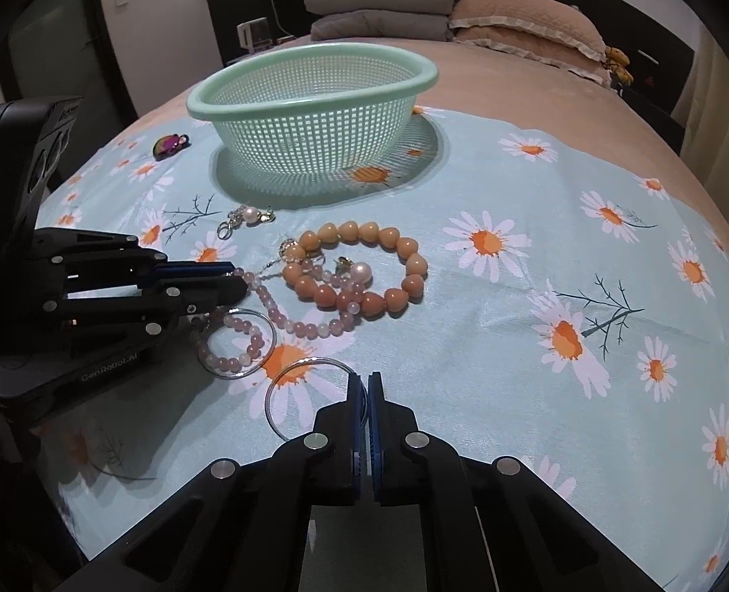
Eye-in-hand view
<question>Distance of the point at (477,188) from the lens in millimeters?</question>
<answer>Around 193 mm.</answer>
<question>Depth to the point at (378,294), please. Use millimeters.</question>
<answer>About 148 mm.</answer>
<question>What is the distance between the point at (378,294) and the point at (510,112), measured point to point in millimeters?</question>
<answer>327 mm or so.</answer>
<question>What's the depth of the point at (383,329) in this frame in millimeters?</question>
<answer>Looks like 140 mm.</answer>
<question>Find the distance between the point at (510,112) and the camera. Use millimeters.</question>
<answer>It's about 291 mm away.</answer>
<question>Camera-to-point at (164,184) range in millimeters?</question>
<answer>223 mm or so.</answer>
